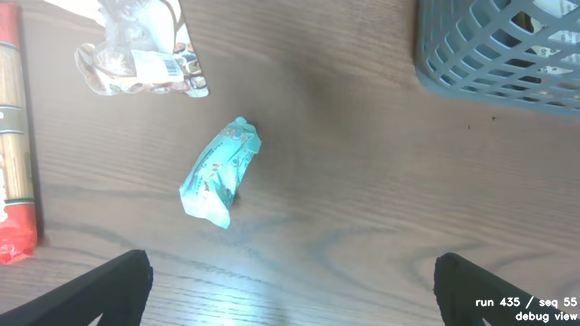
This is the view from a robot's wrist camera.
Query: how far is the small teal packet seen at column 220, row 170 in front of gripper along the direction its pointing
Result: ~19.1 cm.
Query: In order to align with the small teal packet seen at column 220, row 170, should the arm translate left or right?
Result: Left.
